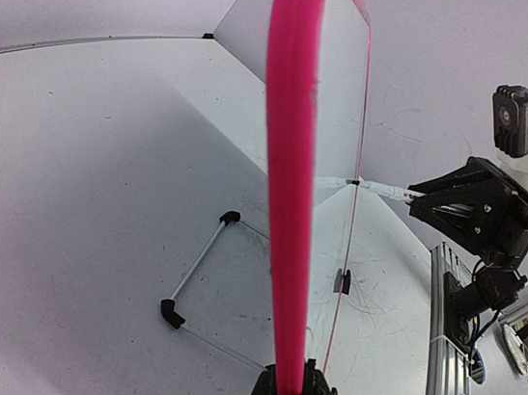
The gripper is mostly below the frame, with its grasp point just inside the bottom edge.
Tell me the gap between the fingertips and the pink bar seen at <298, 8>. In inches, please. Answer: 3.8 inches
